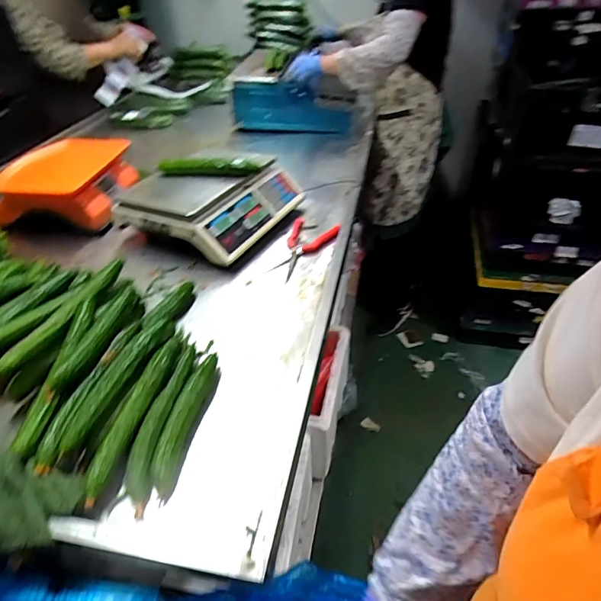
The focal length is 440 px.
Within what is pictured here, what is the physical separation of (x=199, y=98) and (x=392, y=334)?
1227 mm

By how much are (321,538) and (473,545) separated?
39.61 inches

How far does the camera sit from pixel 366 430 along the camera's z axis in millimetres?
1550

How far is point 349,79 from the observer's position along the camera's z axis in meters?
1.310

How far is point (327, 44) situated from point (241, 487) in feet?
5.096

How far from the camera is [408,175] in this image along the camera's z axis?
152.1 centimetres

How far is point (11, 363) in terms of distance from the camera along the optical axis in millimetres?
610

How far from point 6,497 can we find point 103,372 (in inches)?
7.09

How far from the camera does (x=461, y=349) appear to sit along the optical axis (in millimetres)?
1753

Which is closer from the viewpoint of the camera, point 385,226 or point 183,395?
point 183,395

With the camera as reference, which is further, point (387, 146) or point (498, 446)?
point (387, 146)

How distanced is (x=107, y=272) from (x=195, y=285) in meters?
0.170

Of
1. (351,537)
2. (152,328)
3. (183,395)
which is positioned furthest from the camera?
(351,537)

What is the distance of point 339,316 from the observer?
5.497ft

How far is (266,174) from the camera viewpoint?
3.427ft

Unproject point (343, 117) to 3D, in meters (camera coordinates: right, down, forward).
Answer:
(0.148, -0.629, 1.510)

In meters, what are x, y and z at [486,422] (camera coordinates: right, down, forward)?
(0.162, 0.106, 0.385)

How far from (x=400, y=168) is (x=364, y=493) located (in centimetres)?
106.5

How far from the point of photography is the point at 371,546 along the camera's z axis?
48.74 inches

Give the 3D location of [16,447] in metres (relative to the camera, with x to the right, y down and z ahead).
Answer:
(-0.366, 0.189, 0.567)

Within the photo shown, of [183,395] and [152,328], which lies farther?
[152,328]

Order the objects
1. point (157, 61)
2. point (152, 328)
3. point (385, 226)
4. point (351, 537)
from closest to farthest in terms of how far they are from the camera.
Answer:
point (152, 328) < point (351, 537) < point (385, 226) < point (157, 61)

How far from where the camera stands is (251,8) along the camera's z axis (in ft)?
5.564
